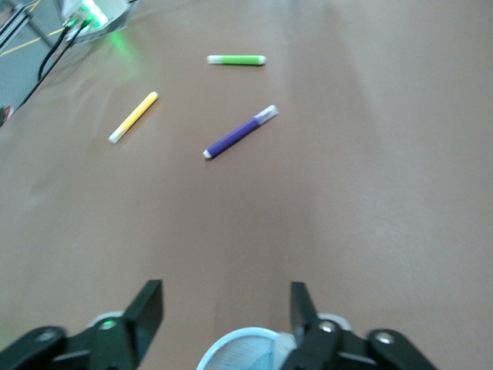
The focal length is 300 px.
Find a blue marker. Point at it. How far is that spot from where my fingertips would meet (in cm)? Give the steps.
Where the fingertips would meet: at (228, 294), depth ≈ 16.4 cm
Blue marker: at (269, 112), depth ≈ 46.7 cm
Forward = object depth − fingertip depth = 46.7 − 16.4 = 30.3 cm
Right of the fingertips ≈ 4.5 cm
Down from the fingertips ≈ -17.6 cm
Total distance = √(forward² + right² + down²) = √(30.3² + 4.5² + (-17.6)²) = 35.3 cm
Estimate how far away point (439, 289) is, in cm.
27.2
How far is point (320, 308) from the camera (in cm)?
29.7
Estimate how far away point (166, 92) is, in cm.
61.7
